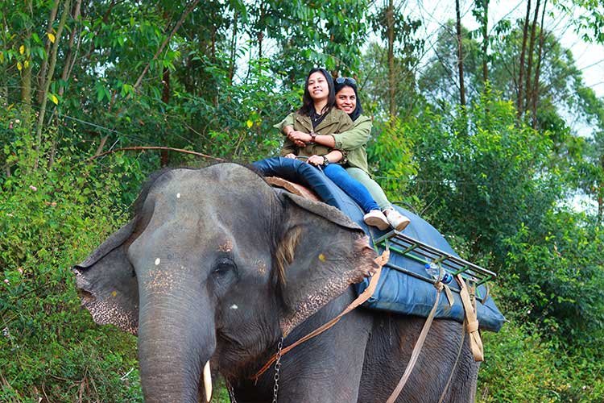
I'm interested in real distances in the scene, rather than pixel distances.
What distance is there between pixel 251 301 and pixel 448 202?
9603 millimetres

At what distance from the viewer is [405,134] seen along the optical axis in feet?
44.8

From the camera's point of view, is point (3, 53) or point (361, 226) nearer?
point (361, 226)

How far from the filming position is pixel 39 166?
832cm

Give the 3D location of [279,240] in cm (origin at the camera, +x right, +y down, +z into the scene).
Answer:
(-11, 19, 461)

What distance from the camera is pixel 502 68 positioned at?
29.4 metres

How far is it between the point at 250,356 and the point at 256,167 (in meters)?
1.01

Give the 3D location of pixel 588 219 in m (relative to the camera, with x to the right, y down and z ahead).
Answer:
(4.16, 0.26, 13.98)

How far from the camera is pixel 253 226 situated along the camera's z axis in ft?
14.7

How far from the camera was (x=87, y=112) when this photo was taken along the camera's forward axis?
10836mm

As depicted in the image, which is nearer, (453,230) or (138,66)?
(138,66)

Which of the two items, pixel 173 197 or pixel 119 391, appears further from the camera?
pixel 119 391

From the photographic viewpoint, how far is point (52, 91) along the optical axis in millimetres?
9789

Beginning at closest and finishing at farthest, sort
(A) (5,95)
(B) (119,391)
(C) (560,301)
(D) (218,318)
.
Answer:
1. (D) (218,318)
2. (B) (119,391)
3. (A) (5,95)
4. (C) (560,301)

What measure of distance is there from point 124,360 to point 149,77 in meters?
4.34

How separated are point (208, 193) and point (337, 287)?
2.43 feet

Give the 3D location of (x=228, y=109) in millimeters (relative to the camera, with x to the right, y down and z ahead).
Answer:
(-821, -1028, 10727)

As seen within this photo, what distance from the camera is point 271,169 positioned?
205 inches

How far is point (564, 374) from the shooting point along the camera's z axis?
11516 millimetres

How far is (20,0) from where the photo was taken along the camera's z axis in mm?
9172

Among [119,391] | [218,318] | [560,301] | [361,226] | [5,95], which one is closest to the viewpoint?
[218,318]

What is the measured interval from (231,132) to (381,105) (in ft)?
26.3

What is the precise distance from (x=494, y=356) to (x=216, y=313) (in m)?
6.51
